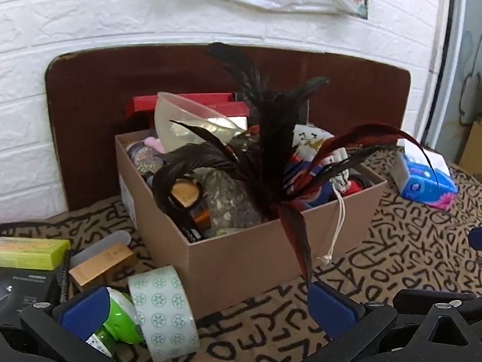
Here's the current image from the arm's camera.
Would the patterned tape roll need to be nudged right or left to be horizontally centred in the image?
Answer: right
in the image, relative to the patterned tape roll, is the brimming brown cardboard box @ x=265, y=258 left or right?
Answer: right
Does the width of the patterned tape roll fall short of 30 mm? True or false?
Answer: false
